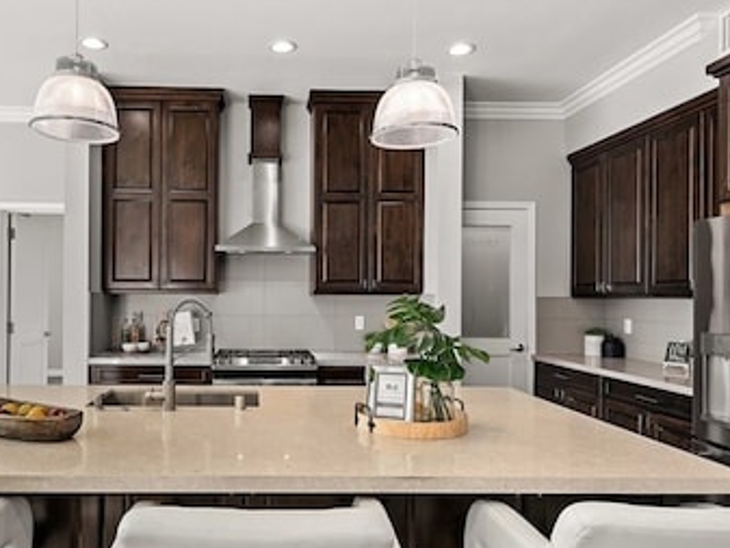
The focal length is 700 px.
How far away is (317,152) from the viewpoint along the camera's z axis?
5.02 m

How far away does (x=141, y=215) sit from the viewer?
4.88 metres

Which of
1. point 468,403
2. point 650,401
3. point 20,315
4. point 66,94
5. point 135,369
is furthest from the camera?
point 20,315

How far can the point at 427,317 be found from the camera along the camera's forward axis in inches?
83.8

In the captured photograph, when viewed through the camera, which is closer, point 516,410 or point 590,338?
point 516,410

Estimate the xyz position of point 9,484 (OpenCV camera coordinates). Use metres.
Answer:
(-0.83, 0.49, 1.52)

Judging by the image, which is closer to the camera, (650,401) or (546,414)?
(546,414)

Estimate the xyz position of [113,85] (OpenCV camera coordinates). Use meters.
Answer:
(-1.80, -1.34, 4.89)

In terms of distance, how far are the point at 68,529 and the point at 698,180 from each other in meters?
3.65

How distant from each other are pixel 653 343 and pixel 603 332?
41 cm

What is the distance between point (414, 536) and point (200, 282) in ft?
10.9

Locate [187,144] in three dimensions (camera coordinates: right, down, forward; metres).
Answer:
(-1.28, -0.92, 4.93)

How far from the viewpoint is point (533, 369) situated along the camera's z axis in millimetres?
5488

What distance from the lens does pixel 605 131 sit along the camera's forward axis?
5185mm

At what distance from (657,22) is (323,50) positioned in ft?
6.14

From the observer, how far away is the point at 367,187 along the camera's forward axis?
5042mm

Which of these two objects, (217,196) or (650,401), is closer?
(650,401)

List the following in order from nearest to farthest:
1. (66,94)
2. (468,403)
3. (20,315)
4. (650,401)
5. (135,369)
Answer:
(66,94)
(468,403)
(650,401)
(135,369)
(20,315)

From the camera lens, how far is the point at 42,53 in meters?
4.24

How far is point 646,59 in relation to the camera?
465cm

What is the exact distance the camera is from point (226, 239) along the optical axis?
5.09 metres

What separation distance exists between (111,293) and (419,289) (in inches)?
88.4

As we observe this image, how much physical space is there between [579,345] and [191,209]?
313cm
